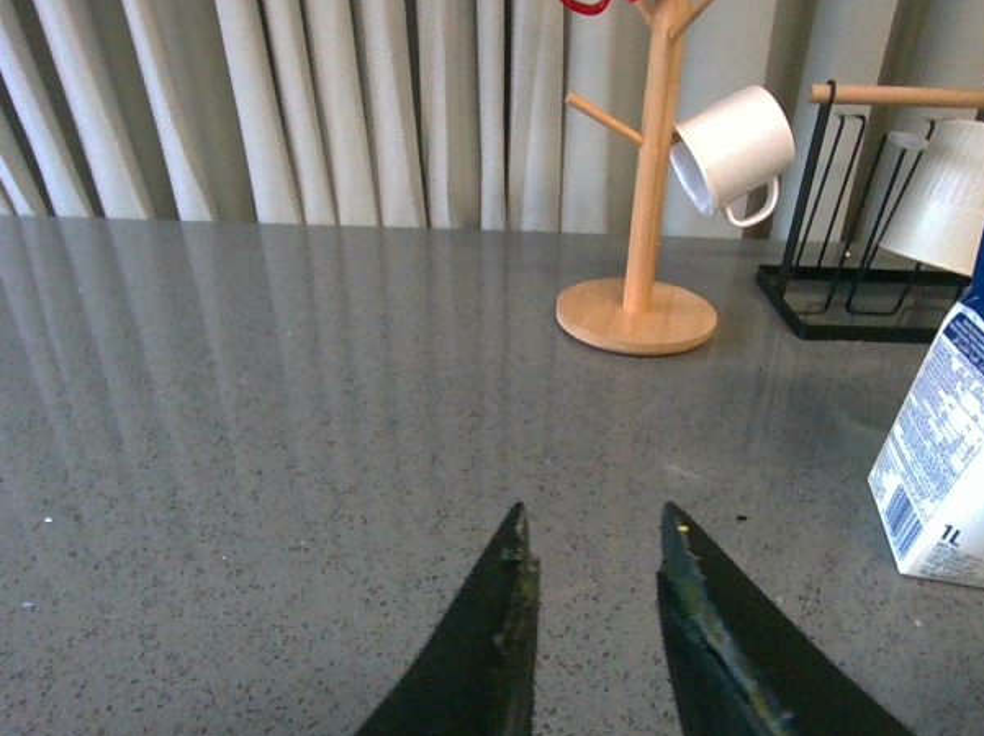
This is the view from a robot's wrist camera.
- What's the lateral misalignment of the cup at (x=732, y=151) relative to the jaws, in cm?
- 13.2 cm right
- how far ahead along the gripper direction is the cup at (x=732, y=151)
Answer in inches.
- 14.8 in
